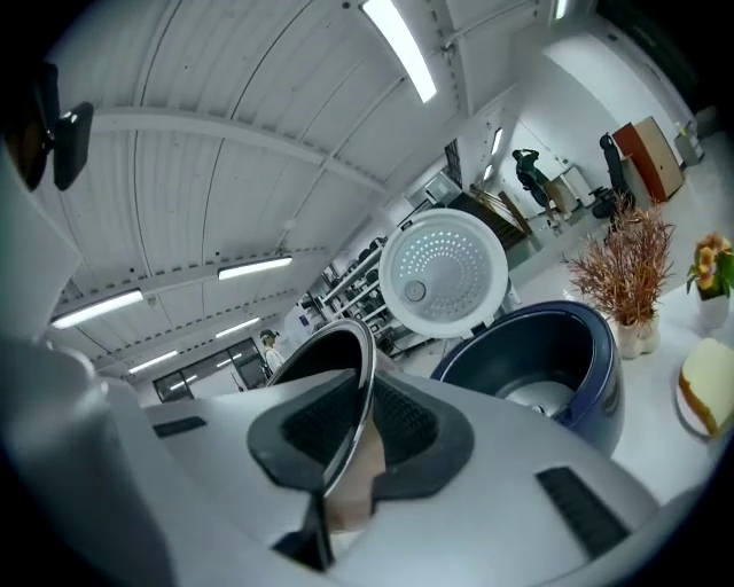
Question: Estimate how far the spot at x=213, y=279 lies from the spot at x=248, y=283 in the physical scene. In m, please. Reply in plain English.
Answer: That's roughly 1.07 metres.

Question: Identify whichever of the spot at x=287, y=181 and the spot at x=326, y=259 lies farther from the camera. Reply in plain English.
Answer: The spot at x=326, y=259, it's more distant.

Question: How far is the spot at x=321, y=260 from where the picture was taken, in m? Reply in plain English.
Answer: Somewhere near 4.13 metres.

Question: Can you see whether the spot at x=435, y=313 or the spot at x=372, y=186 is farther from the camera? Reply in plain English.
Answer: The spot at x=372, y=186 is more distant.

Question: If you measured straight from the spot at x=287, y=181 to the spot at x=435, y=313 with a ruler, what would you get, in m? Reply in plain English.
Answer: About 2.22 metres apart.

